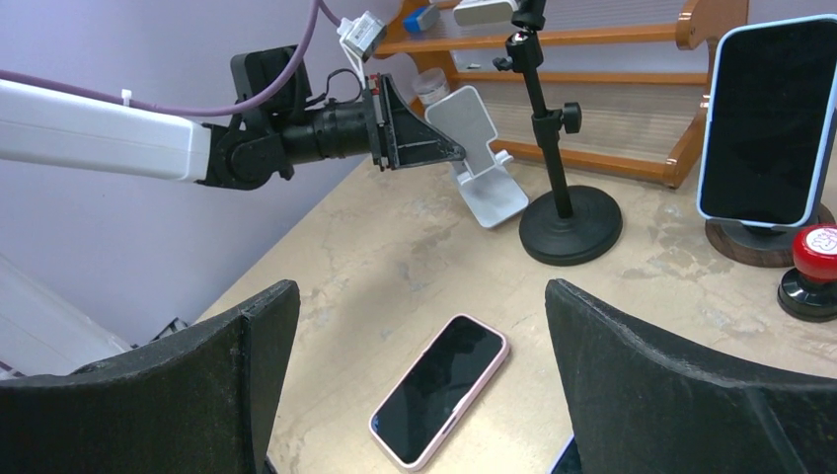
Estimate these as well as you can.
### If the frame stays fixed, which way must the picture move to put the black clamp stand near <570, 222> in the centre, right or left?
A. left B. right
A. left

### Which side edge of the image is the black clamp stand near <570, 222> close to, left or right?
A. left B. right
B. right

